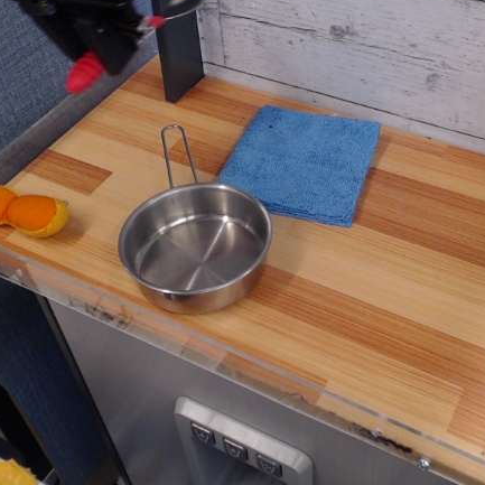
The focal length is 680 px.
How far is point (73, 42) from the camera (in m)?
0.42
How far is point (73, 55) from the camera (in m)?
0.42
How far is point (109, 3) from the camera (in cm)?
35.4
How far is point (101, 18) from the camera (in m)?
0.37
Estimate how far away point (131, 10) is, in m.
0.36
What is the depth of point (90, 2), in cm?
35.7
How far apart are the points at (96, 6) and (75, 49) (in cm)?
7.2
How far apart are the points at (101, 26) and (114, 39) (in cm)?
1.5
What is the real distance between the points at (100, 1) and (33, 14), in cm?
5.9
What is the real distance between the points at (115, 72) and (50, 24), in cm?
4.5
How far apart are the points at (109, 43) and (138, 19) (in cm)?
2.7
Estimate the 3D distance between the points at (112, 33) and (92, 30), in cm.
1.5
